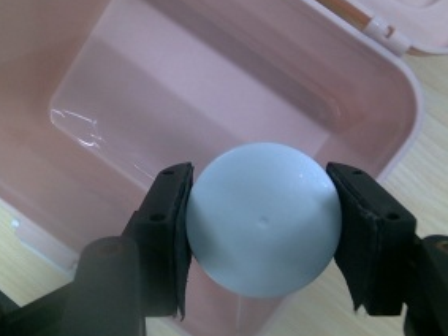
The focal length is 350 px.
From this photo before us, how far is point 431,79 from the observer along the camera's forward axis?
263 mm

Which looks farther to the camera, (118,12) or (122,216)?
(118,12)

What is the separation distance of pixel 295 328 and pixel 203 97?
0.693ft

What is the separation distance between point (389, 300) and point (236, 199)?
0.137 ft

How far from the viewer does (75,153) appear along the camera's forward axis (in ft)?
0.94

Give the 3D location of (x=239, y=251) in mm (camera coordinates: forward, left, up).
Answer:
(86, -4, -21)

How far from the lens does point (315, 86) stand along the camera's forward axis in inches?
10.26

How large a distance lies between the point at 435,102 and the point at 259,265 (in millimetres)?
250

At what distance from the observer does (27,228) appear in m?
0.17

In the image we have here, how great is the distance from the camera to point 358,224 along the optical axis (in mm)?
79

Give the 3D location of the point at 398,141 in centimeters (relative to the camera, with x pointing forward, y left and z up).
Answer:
(15.4, -7.9, 1.2)

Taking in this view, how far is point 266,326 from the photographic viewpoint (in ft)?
0.53

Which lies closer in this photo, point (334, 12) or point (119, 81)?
point (334, 12)

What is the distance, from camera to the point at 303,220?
0.09 m

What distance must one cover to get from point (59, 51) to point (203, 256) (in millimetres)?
238

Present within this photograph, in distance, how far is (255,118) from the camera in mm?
276

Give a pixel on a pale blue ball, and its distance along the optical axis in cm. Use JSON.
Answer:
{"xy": [262, 216], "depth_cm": 8.6}

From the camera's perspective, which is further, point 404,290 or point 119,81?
point 119,81
